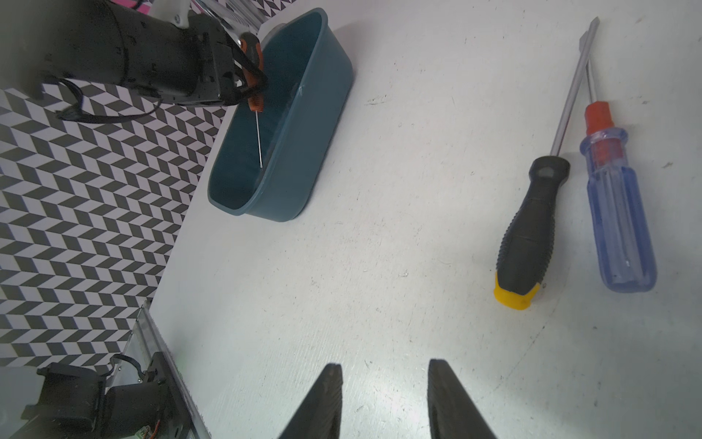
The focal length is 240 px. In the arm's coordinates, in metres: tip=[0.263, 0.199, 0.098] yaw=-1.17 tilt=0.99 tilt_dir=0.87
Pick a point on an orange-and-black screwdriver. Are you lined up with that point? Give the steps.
Orange-and-black screwdriver: at (249, 40)
Where the gripper would land if lowered vertically: (450, 355)
Error right in the image ≈ -0.175 m
Error up in the image ≈ 0.317 m
Image right, in the arm's axes = (cos(yaw), sin(yaw)) = (cos(-1.17), sin(-1.17)) = (0.390, -0.921)
Image up, in the arm's axes = (-sin(yaw), cos(yaw)) = (0.921, 0.390)
Move = error right × image right + error up × image up = -0.175 × (0.390, -0.921) + 0.317 × (0.921, 0.390) = (0.224, 0.285) m
Goal = tip + move = (0.263, 0.199) + (0.224, 0.285) = (0.487, 0.484) m
Distance to move = √(0.224² + 0.285²) = 0.362 m
Lined up (within 0.02 m)? 0.362 ≥ 0.02, so no
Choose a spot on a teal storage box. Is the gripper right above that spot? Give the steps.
Teal storage box: at (308, 69)
Where the gripper would land if lowered vertically: (450, 355)
Error right in the image ≈ -0.098 m
Error up in the image ≈ 0.249 m
Image right, in the arm's axes = (cos(yaw), sin(yaw)) = (cos(-1.17), sin(-1.17)) = (0.390, -0.921)
Image up, in the arm's axes = (-sin(yaw), cos(yaw)) = (0.921, 0.390)
Move = error right × image right + error up × image up = -0.098 × (0.390, -0.921) + 0.249 × (0.921, 0.390) = (0.191, 0.187) m
Goal = tip + move = (0.263, 0.199) + (0.191, 0.187) = (0.454, 0.386) m
Distance to move = √(0.191² + 0.187²) = 0.267 m
Lined up (within 0.02 m)? 0.267 ≥ 0.02, so no
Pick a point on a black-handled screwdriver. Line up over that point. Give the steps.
Black-handled screwdriver: at (527, 241)
Where the gripper would land if lowered vertically: (450, 355)
Error right in the image ≈ 0.056 m
Error up in the image ≈ 0.056 m
Image right, in the arm's axes = (cos(yaw), sin(yaw)) = (cos(-1.17), sin(-1.17)) = (0.390, -0.921)
Image up, in the arm's axes = (-sin(yaw), cos(yaw)) = (0.921, 0.390)
Move = error right × image right + error up × image up = 0.056 × (0.390, -0.921) + 0.056 × (0.921, 0.390) = (0.073, -0.030) m
Goal = tip + move = (0.263, 0.199) + (0.073, -0.030) = (0.336, 0.169) m
Distance to move = √(0.073² + (-0.030)²) = 0.079 m
Lined up already (within 0.02 m)? 0.079 ≥ 0.02, so no
